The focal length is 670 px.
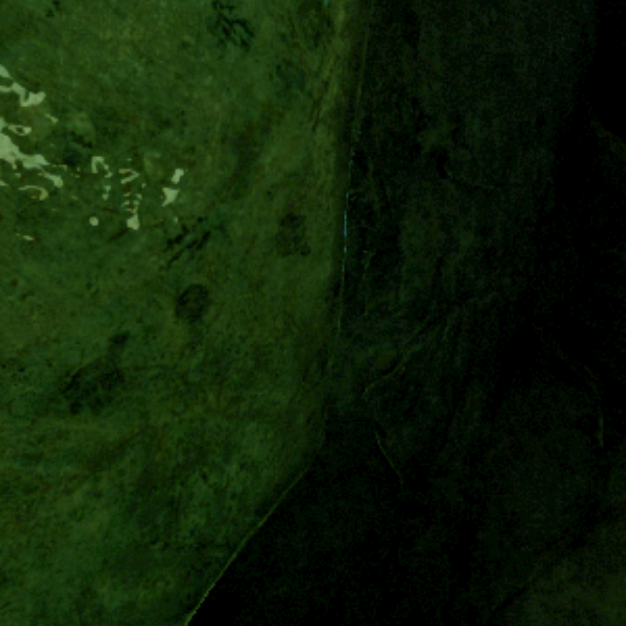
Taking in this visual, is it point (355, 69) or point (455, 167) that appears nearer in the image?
point (355, 69)

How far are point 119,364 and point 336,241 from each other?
78 cm

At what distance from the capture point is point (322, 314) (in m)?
2.16

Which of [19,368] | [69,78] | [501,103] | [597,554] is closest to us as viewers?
[69,78]

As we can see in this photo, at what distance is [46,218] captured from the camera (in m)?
1.40

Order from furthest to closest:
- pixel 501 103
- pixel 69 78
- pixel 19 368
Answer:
pixel 501 103 → pixel 19 368 → pixel 69 78

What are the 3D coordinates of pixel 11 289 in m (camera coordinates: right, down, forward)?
(-0.60, -0.05, 1.41)

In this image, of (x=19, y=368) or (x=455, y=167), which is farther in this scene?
(x=455, y=167)

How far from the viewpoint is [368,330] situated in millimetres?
3424

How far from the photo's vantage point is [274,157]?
1716 mm

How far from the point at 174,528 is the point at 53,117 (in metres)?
1.16

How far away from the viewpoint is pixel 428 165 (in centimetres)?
348

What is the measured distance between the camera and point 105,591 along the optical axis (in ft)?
5.89

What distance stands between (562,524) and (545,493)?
0.64 ft

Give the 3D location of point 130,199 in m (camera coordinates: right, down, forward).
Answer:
(-0.38, -0.24, 1.49)

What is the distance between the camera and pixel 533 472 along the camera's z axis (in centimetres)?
386

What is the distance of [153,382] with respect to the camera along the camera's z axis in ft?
5.69

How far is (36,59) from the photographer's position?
4.25ft

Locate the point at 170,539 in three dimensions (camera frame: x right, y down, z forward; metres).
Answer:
(-0.40, 0.64, 1.93)

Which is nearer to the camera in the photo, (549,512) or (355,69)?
(355,69)

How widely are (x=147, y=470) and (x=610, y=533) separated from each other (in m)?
2.94

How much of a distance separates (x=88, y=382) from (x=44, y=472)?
235 mm

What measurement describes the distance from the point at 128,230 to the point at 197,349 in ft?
1.32
